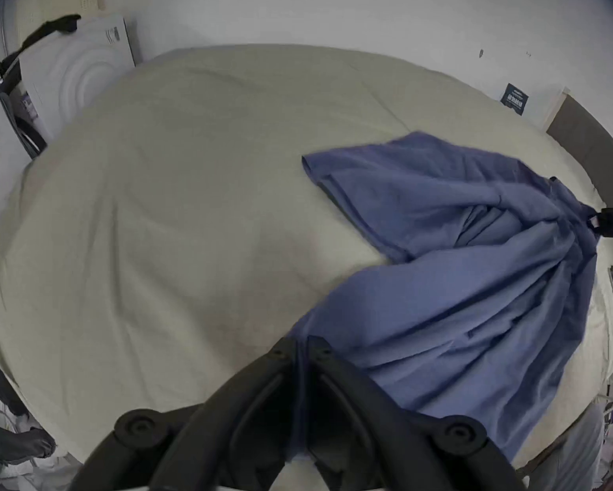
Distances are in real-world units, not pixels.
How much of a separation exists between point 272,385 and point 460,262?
16.1 centimetres

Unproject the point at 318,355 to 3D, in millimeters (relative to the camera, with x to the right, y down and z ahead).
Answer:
(6, 49, 91)

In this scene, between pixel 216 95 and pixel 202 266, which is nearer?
pixel 202 266

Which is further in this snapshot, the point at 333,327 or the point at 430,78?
the point at 430,78

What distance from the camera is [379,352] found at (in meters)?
0.125

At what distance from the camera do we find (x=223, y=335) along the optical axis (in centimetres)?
13.7

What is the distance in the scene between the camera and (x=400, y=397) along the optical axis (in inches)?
4.47

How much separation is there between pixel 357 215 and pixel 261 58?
21.67 inches

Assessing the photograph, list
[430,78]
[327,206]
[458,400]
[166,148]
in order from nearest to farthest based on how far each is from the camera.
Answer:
[458,400] → [327,206] → [166,148] → [430,78]

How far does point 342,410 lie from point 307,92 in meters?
0.394

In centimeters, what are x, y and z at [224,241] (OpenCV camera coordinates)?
(-6.5, -0.3, 17.0)

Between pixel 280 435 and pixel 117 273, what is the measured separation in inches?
7.14

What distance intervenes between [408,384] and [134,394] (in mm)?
194

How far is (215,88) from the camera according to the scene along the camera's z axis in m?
0.319

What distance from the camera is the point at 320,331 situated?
0.128 meters

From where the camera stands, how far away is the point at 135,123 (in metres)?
0.266

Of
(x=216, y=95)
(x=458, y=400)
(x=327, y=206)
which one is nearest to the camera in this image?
(x=458, y=400)

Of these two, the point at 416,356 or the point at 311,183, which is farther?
the point at 311,183

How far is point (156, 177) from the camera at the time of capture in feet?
0.662

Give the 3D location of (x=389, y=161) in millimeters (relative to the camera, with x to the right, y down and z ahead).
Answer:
(84, -85, 207)

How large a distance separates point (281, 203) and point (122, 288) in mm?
158

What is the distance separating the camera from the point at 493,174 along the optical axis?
0.749ft

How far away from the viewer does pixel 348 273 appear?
163 millimetres
